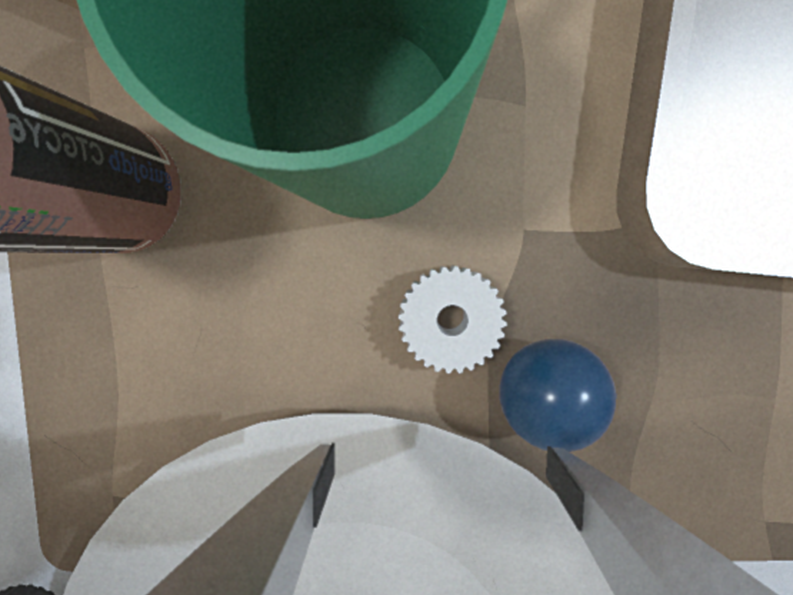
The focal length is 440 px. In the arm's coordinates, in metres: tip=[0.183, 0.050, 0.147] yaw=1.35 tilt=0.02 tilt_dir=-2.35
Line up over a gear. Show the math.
Gear: pixel (459, 338)
Spot straight below the gripper: (433, 392)
Offset right in the image ≈ 0.009 m
Offset up in the image ≈ 0.028 m
Image right, in the arm's axes = (cos(yaw), sin(yaw)) = (cos(1.35), sin(1.35)) = (0.219, 0.976)
Image up, in the arm's axes = (-sin(yaw), cos(yaw)) = (-0.976, 0.219)
Move = offset right × image right + offset up × image up = 0.009 × (0.219, 0.976) + 0.028 × (-0.976, 0.219) = (-0.025, 0.015) m
Goal = tip + move = (0.183, 0.050) + (-0.025, 0.015) = (0.158, 0.065) m
Length of the move = √((-0.025)² + 0.015²) = 0.029 m
Lined up before moving (within 0.02 m)? 0.029 ≥ 0.02, so no
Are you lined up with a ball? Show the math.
Ball: pixel (557, 395)
Spot straight below the gripper: (433, 392)
Offset right in the image ≈ 0.041 m
Offset up in the image ≈ 0.013 m
Image right, in the arm's axes = (cos(yaw), sin(yaw)) = (cos(1.35), sin(1.35)) = (0.219, 0.976)
Image up, in the arm's axes = (-sin(yaw), cos(yaw)) = (-0.976, 0.219)
Move = offset right × image right + offset up × image up = 0.041 × (0.219, 0.976) + 0.013 × (-0.976, 0.219) = (-0.004, 0.043) m
Goal = tip + move = (0.183, 0.050) + (-0.004, 0.043) = (0.179, 0.093) m
Length of the move = √((-0.004)² + 0.043²) = 0.043 m
Lined up (within 0.02 m)? 0.043 ≥ 0.02, so no
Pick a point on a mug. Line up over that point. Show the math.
Mug: pixel (305, 59)
Spot straight below the gripper: (433, 392)
Offset right in the image ≈ -0.056 m
Offset up in the image ≈ 0.138 m
Image right, in the arm's axes = (cos(yaw), sin(yaw)) = (cos(1.35), sin(1.35)) = (0.219, 0.976)
Image up, in the arm's axes = (-sin(yaw), cos(yaw)) = (-0.976, 0.219)
Move = offset right × image right + offset up × image up = -0.056 × (0.219, 0.976) + 0.138 × (-0.976, 0.219) = (-0.147, -0.024) m
Goal = tip + move = (0.183, 0.050) + (-0.147, -0.024) = (0.036, 0.026) m
Length of the move = √((-0.147)² + (-0.024)²) = 0.149 m
Lined up before moving (within 0.02 m)? 0.149 ≥ 0.02, so no
